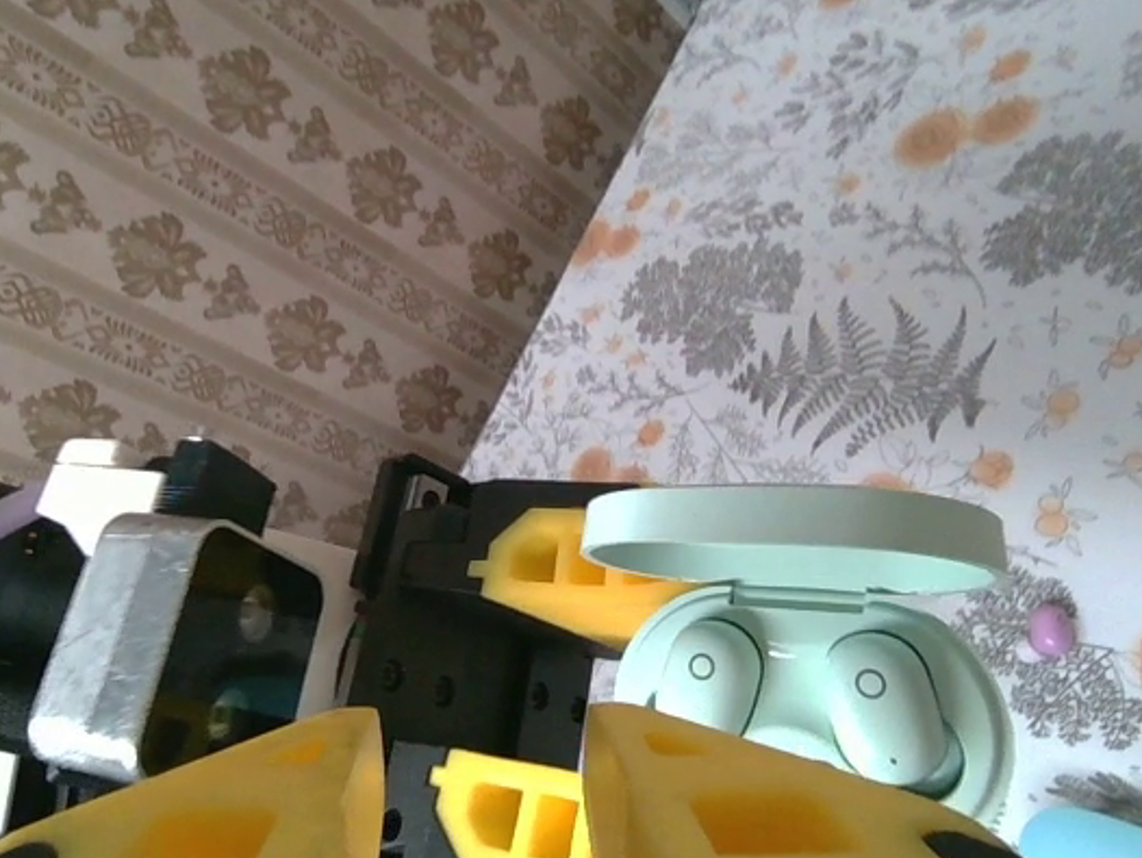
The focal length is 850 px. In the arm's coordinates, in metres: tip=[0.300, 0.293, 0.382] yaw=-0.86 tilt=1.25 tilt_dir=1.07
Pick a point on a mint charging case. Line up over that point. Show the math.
Mint charging case: at (815, 715)
Spot straight below the gripper: right of the image
Gap right in the image ≈ 0.010 m (as if seen from straight overhead; perspective puts the point's pixel left of the landing spot)
Gap up in the image ≈ 0.014 m
Image right, in the arm's axes = (cos(yaw), sin(yaw)) = (cos(-0.86), sin(-0.86)) = (0.652, -0.758)
Image up, in the arm's axes = (-sin(yaw), cos(yaw)) = (0.758, 0.652)
Move = gap right × image right + gap up × image up = 0.010 × (0.652, -0.758) + 0.014 × (0.758, 0.652) = (0.017, 0.002) m
New position = tip + move = (0.300, 0.293) + (0.017, 0.002) = (0.317, 0.295) m
Length of the move = √(0.017² + 0.002²) = 0.017 m
Lined up before moving (within 0.02 m)? 0.017 < 0.02, so yes
